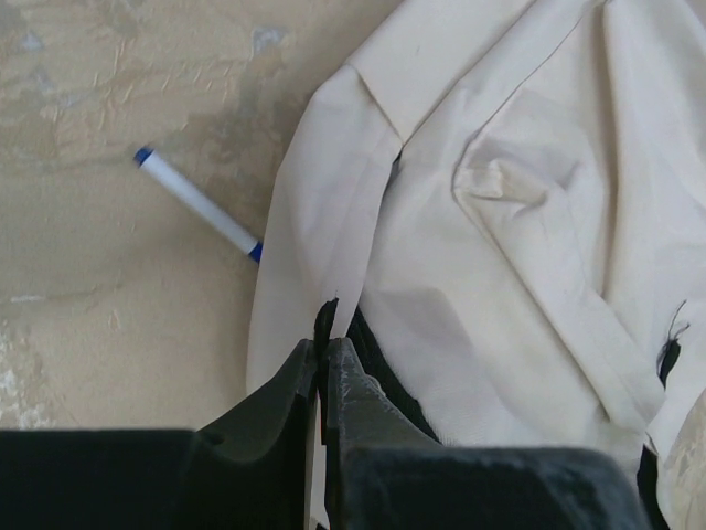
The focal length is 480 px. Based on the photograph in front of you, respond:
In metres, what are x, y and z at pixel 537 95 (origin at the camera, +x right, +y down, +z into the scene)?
(0.109, -0.100, 0.280)

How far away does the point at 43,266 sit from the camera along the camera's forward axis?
21.1 cm

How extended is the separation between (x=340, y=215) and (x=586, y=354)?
176 millimetres

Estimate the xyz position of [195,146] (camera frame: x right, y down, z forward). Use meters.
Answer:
(-0.080, -0.060, 0.242)

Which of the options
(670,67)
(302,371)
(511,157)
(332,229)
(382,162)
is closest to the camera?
(302,371)

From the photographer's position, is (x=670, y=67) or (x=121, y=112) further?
(x=670, y=67)

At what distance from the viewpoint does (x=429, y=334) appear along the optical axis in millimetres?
253

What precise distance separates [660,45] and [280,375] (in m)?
0.342

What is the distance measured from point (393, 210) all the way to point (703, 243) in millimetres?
232

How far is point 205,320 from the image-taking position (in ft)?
0.803

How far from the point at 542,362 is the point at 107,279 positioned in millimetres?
243

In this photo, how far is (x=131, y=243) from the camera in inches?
8.98

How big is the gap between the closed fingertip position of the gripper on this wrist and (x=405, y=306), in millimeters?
111

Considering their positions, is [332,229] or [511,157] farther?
[511,157]

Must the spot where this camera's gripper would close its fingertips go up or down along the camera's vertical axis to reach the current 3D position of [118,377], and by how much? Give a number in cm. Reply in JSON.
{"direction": "down", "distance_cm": 2.7}

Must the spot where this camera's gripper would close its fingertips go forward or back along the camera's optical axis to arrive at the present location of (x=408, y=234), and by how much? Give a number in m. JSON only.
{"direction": "forward", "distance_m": 0.106}

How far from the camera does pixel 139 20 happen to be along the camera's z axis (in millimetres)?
229

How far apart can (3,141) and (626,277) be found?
339mm

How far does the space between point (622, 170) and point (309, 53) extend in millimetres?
201

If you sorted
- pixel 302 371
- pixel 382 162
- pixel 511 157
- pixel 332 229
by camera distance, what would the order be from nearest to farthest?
1. pixel 302 371
2. pixel 332 229
3. pixel 382 162
4. pixel 511 157

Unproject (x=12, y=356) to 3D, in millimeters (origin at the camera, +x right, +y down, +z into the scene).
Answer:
(-149, 40, 205)

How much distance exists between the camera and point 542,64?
0.280 m

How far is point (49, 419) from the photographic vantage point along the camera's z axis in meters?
0.212

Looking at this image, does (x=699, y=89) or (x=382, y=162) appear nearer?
(x=382, y=162)

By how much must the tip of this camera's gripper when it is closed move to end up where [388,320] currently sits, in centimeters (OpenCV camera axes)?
(2.6, 0.3, 9.9)

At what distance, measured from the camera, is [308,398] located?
95mm

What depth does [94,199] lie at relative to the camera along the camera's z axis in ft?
0.723
